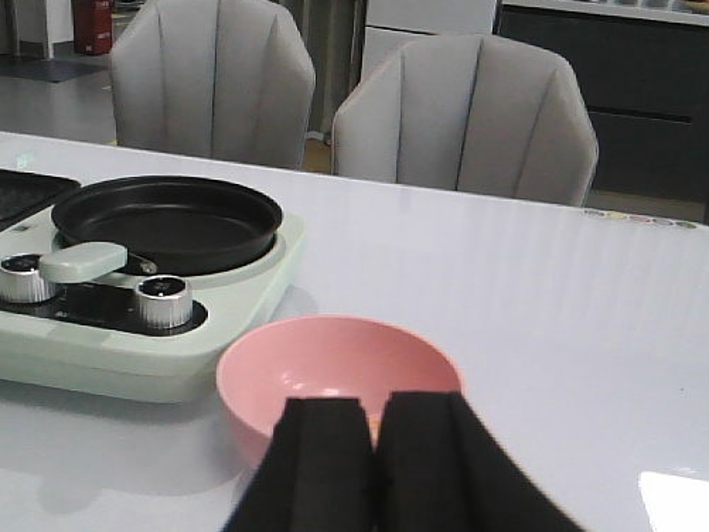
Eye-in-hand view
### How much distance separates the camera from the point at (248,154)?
1.802 meters

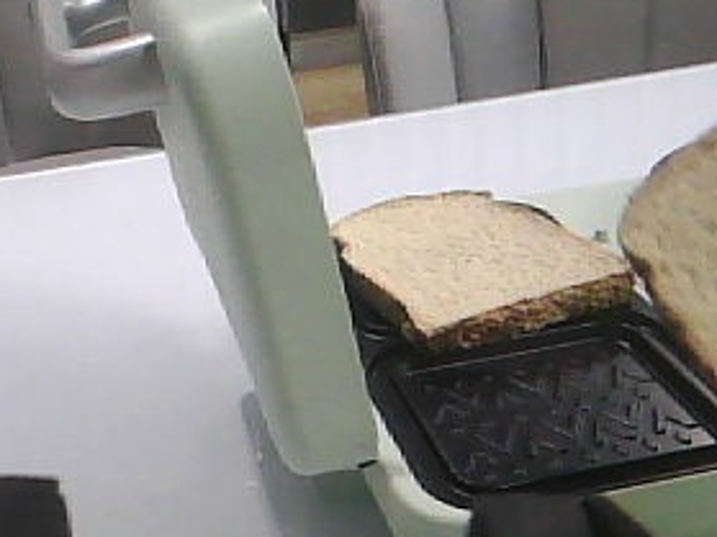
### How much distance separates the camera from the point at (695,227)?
0.407 meters

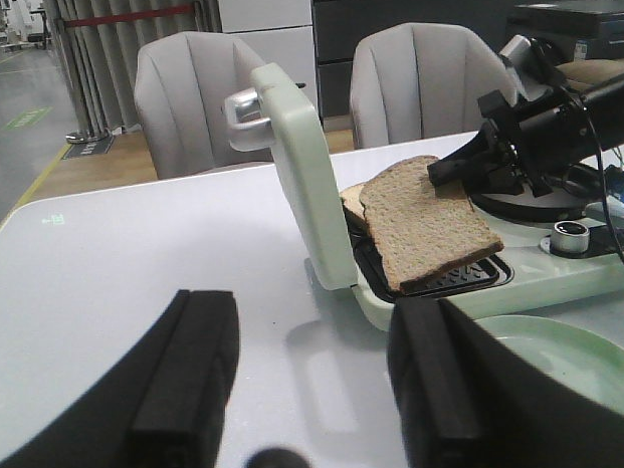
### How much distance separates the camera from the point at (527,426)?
0.069 meters

